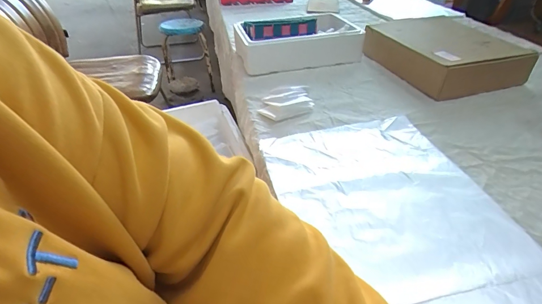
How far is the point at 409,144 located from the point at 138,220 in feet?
1.650

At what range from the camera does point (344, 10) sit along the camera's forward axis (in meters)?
1.329

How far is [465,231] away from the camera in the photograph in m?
0.426

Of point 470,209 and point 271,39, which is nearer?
point 470,209

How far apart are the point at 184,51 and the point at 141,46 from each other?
0.338 meters

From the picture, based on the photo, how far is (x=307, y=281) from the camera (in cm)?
21.7

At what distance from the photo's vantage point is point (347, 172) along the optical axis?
0.521 meters

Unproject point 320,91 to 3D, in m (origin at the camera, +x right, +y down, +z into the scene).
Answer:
(0.112, -0.138, 0.734)

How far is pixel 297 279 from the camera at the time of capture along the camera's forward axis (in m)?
0.216

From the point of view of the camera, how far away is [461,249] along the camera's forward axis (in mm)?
405

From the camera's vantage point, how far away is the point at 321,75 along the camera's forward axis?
2.702 ft

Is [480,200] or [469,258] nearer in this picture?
[469,258]

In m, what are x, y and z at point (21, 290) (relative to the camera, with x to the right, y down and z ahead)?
(-0.101, 0.056, 0.129)

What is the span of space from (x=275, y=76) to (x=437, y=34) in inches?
18.61

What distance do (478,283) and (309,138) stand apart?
33.6 cm

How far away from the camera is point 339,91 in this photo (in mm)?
725

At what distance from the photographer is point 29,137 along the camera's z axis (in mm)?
149

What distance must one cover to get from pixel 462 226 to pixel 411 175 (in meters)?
0.105

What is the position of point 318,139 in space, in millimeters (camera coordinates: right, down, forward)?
(89, -23, 599)

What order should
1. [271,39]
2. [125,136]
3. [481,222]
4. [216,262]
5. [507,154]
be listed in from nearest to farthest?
[125,136] < [216,262] < [481,222] < [507,154] < [271,39]

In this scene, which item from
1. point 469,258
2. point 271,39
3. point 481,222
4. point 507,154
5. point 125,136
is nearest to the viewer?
point 125,136

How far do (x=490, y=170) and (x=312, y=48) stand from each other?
1.593ft
